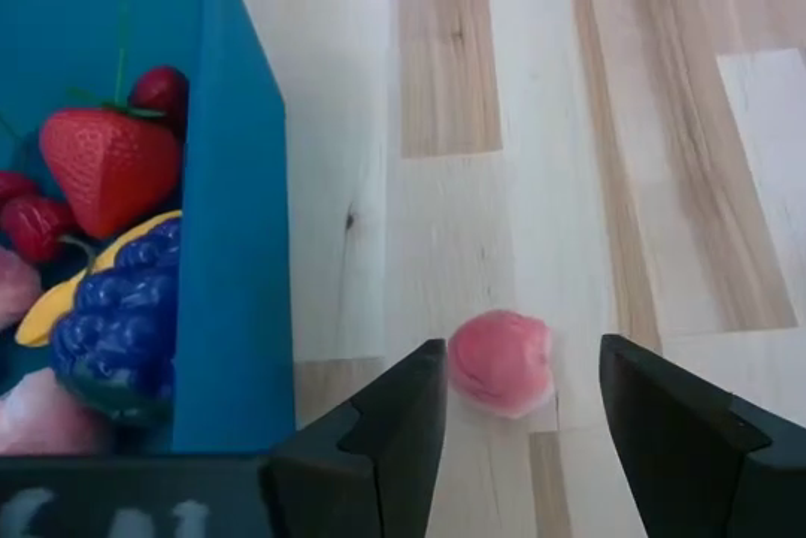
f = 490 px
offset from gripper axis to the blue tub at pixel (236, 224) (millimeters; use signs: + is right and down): (-70, -26)
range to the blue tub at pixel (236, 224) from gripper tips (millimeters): 78
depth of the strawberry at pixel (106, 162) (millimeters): 148
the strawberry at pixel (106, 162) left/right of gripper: left
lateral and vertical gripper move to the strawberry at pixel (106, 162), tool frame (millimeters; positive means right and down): (-125, -37)
